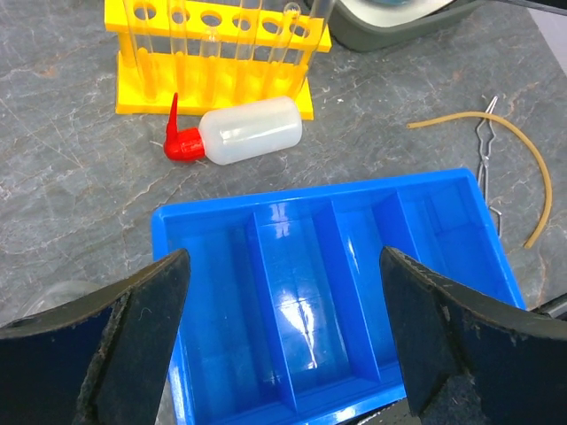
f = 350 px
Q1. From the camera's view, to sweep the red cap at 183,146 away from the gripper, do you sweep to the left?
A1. yes

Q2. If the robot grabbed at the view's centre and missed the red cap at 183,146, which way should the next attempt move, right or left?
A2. left

